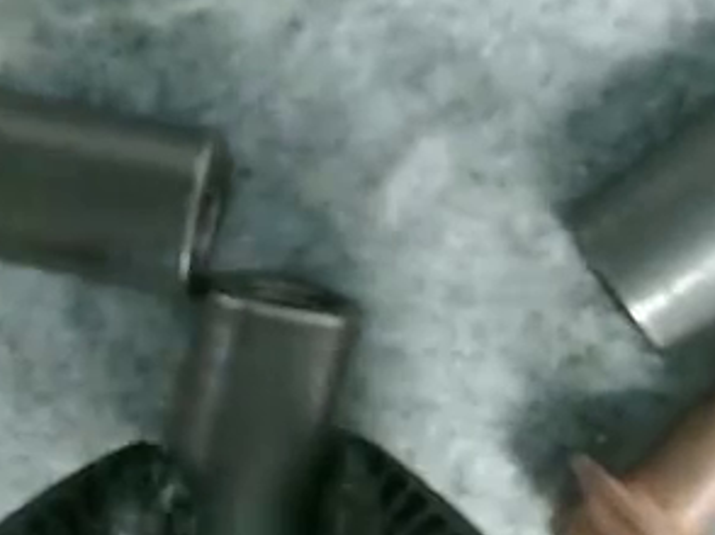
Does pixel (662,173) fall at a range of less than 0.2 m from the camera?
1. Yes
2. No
1
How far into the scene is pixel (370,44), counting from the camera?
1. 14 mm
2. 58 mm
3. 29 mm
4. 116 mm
4
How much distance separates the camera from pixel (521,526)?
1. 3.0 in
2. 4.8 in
2
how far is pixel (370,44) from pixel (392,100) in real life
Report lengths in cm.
0.6 cm
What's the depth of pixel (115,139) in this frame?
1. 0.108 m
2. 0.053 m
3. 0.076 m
1
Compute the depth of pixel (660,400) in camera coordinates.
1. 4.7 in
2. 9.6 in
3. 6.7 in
1
